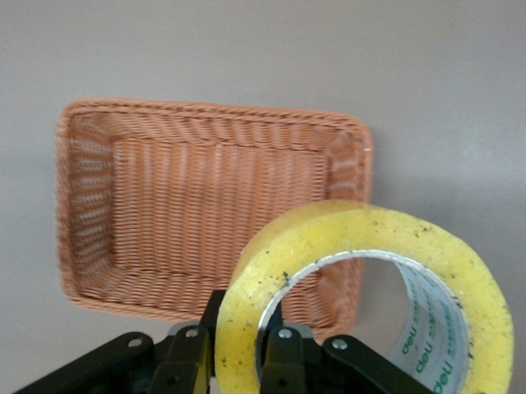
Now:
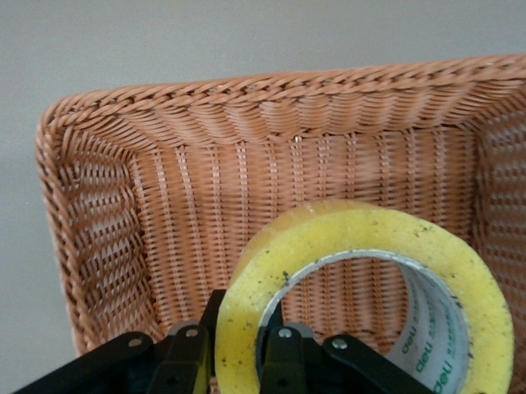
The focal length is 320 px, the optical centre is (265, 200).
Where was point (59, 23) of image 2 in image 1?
[88, 53]
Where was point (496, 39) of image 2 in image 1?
[349, 102]
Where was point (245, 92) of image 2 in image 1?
[179, 110]
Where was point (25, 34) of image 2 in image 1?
[66, 57]
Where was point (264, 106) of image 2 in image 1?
[191, 120]
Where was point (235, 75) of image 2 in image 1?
[188, 99]
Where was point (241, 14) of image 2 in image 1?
[196, 63]
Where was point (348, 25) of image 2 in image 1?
[260, 79]
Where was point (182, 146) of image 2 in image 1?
[148, 139]
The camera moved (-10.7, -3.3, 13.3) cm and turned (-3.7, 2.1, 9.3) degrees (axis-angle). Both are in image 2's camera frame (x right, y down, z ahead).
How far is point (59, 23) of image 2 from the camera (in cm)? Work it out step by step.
Match in image 1: (88, 53)
Lens distortion: small
With the camera's turn undone = (88, 53) rotated by (3.7, -2.1, -9.3) degrees = (42, 57)
Disparity in y = 57 - 23 = 34 px
Pixels from centre = 57 - 200 = -143 px
Depth = (focal length * move down - pixels from centre * move ahead) / disparity = (320 * (-3.3) - (-143) * 13.3) / 34 = (-1056 - (-1901.9)) / 34 = 845.9 / 34 = 24.9 cm
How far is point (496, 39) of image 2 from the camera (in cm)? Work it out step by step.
Match in image 1: (349, 102)
Lens distortion: small
With the camera's turn undone = (349, 102) rotated by (3.7, -2.1, -9.3) degrees = (320, 68)
Disparity in x = 320 - 496 = -176 px
Pixels from centre = 320 - 265 = 55 px
Depth = (focal length * move right - pixels from centre * move ahead) / disparity = (320 * (-10.7) - 55 * 13.3) / (-176) = (-3424 - 731.5) / (-176) = -4155.5 / (-176) = 23.6 cm
